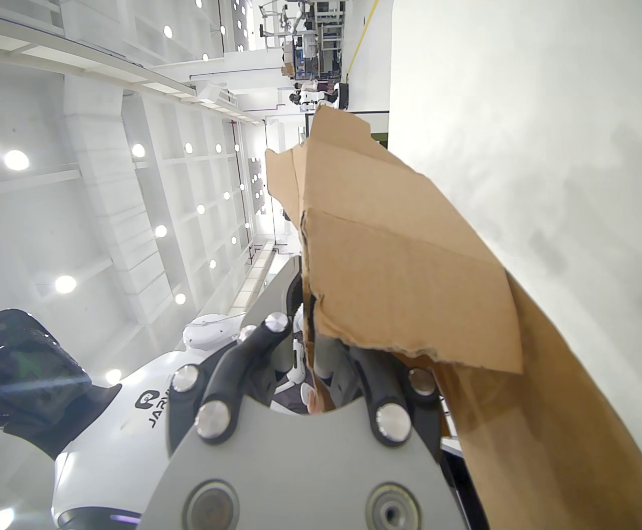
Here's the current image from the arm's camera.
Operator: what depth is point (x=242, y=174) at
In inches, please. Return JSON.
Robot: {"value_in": 307.3}
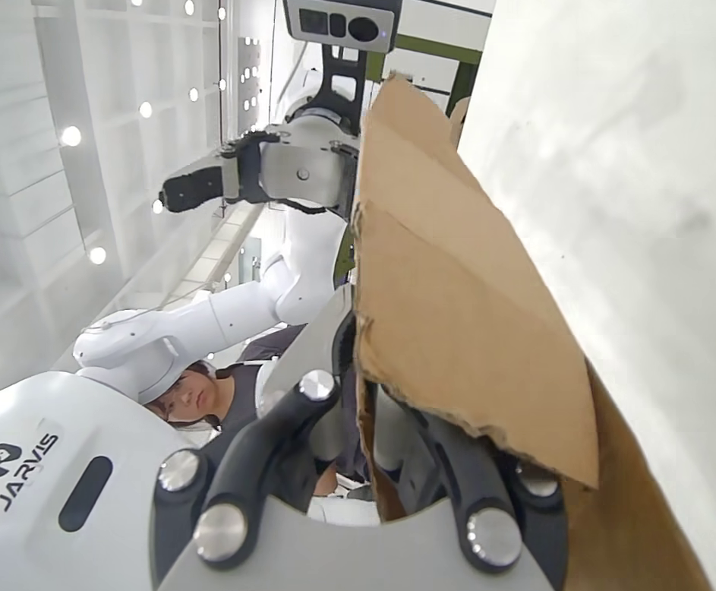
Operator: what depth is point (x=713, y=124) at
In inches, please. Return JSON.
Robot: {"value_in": 6.6}
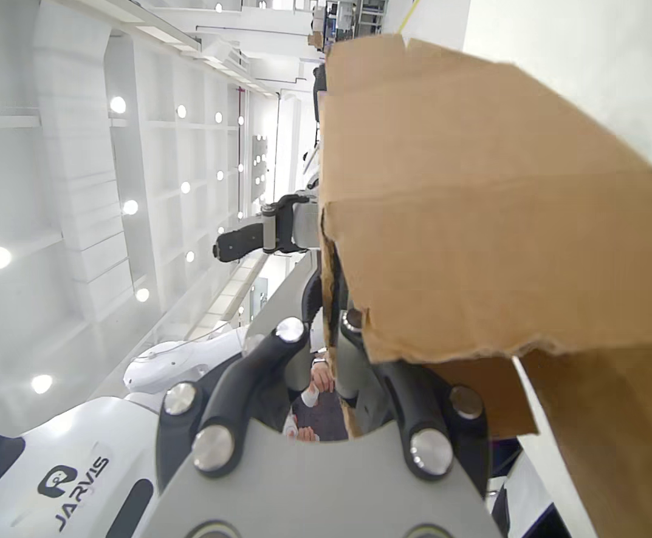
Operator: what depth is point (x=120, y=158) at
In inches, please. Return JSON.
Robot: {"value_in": 182.7}
